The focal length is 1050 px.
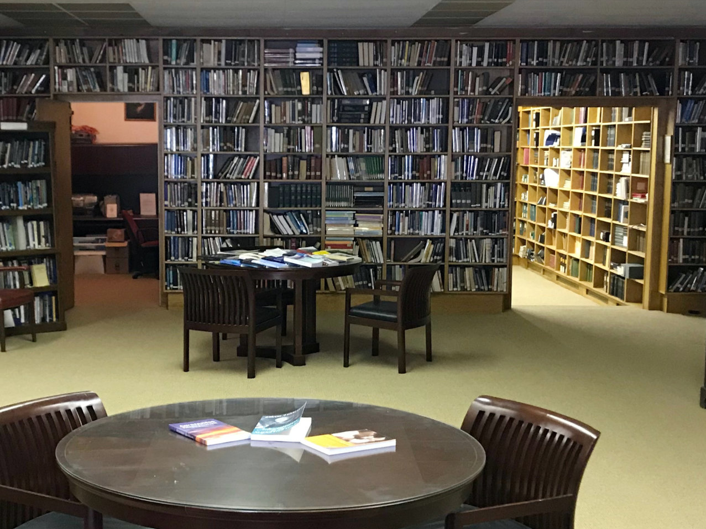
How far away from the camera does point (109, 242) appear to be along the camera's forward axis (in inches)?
549

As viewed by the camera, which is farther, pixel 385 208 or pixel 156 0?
pixel 385 208

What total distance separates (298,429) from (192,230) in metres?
7.83

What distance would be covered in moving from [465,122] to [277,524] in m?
8.68

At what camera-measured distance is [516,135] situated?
35.4 feet

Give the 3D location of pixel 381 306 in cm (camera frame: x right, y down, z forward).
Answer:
(21, 32, 805)

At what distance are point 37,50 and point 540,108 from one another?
7.06m

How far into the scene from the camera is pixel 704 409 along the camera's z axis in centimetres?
678

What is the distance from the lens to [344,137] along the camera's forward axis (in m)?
10.8

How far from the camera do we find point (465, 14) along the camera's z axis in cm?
948

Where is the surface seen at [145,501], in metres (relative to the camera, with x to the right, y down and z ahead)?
(-0.50, 0.57, 2.50)

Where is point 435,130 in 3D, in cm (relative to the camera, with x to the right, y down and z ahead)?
(83, -135, 1080)

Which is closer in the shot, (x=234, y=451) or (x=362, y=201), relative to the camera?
(x=234, y=451)

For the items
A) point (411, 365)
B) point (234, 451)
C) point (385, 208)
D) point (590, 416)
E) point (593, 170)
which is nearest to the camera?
point (234, 451)

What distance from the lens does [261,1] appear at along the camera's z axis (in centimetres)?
863

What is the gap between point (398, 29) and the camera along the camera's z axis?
10.5 meters

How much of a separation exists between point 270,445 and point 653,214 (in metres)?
8.72

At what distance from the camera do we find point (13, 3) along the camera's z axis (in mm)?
8554

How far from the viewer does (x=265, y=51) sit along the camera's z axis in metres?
10.6

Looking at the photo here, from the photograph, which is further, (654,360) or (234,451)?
(654,360)

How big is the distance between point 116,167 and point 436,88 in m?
5.56

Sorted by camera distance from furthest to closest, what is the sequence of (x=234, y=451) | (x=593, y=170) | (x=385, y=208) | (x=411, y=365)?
(x=593, y=170) > (x=385, y=208) > (x=411, y=365) > (x=234, y=451)

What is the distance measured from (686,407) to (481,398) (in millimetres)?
3790
